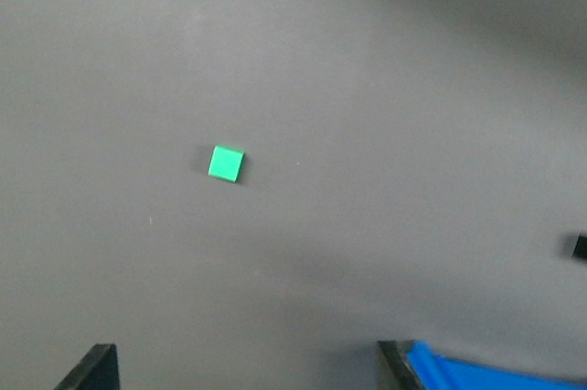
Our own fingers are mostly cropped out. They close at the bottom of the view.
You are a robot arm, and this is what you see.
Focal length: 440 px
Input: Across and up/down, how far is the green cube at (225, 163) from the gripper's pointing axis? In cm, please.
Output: Go 5.5 cm left and 8.0 cm up.
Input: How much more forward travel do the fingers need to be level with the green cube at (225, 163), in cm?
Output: Roughly 40.8 cm ahead of the tips.
